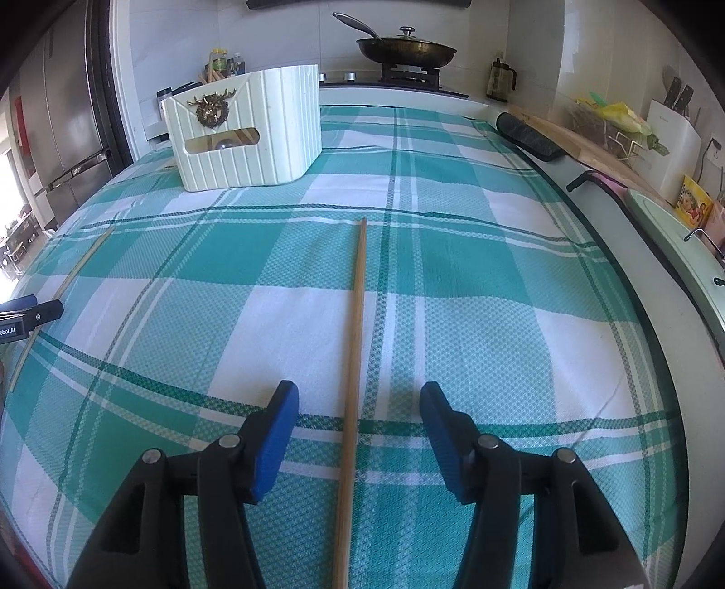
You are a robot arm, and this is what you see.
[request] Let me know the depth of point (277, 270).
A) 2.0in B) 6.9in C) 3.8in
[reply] B)
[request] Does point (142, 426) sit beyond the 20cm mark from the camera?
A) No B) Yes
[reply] A)
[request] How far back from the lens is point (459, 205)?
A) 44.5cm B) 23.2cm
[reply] B)
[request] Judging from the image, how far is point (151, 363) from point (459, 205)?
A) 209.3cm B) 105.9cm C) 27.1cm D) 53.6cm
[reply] C)
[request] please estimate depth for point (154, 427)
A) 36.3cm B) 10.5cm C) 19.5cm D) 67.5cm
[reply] B)
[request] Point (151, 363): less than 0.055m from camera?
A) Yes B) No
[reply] B)
